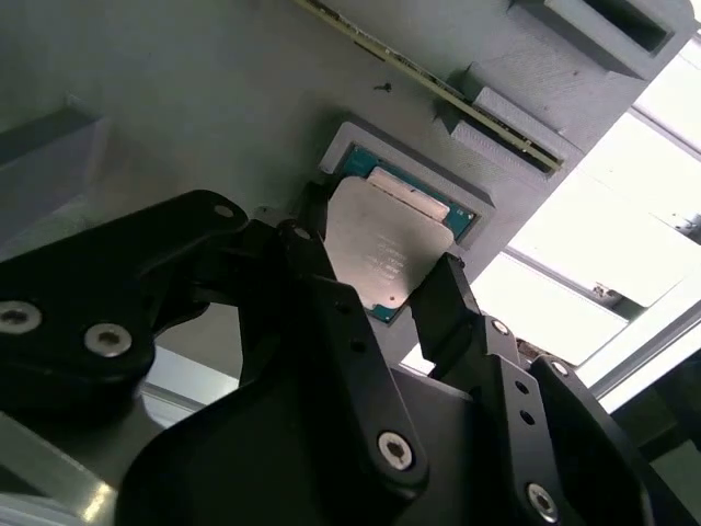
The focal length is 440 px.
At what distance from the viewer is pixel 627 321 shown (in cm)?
18.5

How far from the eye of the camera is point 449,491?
0.227 ft

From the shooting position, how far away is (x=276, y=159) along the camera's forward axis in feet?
0.486

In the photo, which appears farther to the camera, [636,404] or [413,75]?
[636,404]

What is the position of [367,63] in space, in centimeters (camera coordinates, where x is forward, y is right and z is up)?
(13.0, 0.6, 5.9)

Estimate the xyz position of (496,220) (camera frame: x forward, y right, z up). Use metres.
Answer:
(0.154, 0.053, 0.014)

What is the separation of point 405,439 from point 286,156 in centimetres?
10.7

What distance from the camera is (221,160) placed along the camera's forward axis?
149mm

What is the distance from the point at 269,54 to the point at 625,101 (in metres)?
0.110

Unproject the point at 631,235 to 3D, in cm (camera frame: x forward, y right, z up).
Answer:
(16.4, 10.8, 0.9)

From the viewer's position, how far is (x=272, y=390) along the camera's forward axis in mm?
76

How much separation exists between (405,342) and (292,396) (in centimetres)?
11.0

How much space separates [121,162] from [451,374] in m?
0.131

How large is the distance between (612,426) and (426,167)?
8.5 cm

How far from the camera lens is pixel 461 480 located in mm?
73

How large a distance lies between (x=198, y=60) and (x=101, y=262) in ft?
0.271

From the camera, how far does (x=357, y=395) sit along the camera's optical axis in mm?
70

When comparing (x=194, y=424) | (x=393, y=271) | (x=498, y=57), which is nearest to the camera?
(x=194, y=424)

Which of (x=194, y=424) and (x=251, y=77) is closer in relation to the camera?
(x=194, y=424)

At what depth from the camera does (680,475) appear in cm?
137.7

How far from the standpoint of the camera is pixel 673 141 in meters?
0.146

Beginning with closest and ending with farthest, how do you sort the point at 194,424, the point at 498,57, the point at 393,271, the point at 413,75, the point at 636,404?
the point at 194,424
the point at 413,75
the point at 498,57
the point at 393,271
the point at 636,404

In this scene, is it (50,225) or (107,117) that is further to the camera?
(50,225)
